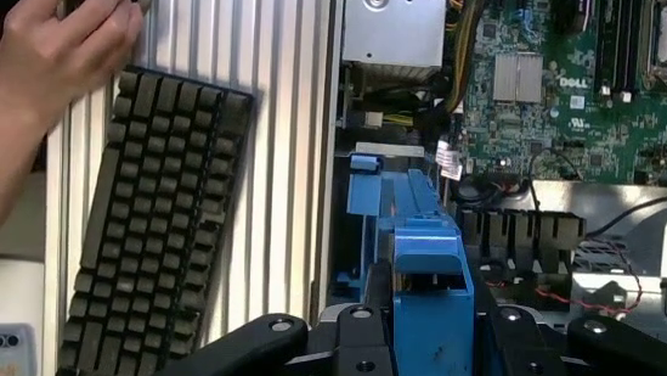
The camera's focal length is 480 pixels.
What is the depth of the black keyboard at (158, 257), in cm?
44.0
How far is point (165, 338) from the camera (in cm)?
44.5
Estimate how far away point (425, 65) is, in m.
0.302
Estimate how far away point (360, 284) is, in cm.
34.4
